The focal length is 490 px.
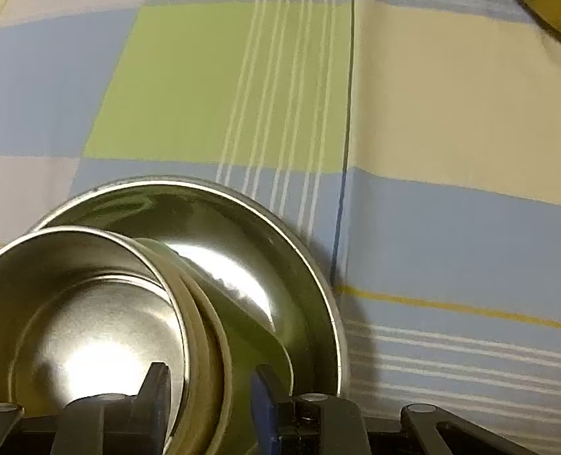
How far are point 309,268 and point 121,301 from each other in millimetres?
91

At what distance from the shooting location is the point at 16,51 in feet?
1.27

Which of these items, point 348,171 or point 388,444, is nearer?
point 388,444

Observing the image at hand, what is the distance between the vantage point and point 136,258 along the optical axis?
0.18 meters

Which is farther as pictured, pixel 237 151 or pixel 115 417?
pixel 237 151

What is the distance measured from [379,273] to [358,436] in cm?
18.8

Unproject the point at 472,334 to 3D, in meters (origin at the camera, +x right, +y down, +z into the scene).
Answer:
(0.103, 0.055, 0.245)

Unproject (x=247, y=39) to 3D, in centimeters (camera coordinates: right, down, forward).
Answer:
(-2.1, -13.9, 34.7)

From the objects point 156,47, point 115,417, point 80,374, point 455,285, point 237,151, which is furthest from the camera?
point 156,47

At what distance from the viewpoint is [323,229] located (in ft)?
0.92

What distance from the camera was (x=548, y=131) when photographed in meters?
0.28

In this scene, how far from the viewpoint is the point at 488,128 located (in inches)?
11.43

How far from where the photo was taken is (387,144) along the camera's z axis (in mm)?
296

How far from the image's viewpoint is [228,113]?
32.3 cm

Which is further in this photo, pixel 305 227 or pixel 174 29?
pixel 174 29

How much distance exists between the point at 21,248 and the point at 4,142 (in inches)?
8.74

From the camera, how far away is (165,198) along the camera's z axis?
0.27 metres

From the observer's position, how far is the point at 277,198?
292 mm

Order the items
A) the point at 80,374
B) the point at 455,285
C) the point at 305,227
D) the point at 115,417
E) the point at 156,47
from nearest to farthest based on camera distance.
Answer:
the point at 115,417 → the point at 80,374 → the point at 455,285 → the point at 305,227 → the point at 156,47

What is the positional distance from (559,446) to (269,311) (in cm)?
17.6

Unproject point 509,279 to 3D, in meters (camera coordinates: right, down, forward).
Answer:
(0.128, 0.026, 0.253)

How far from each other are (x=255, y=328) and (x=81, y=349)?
8.9 cm

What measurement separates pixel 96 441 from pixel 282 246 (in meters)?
0.18
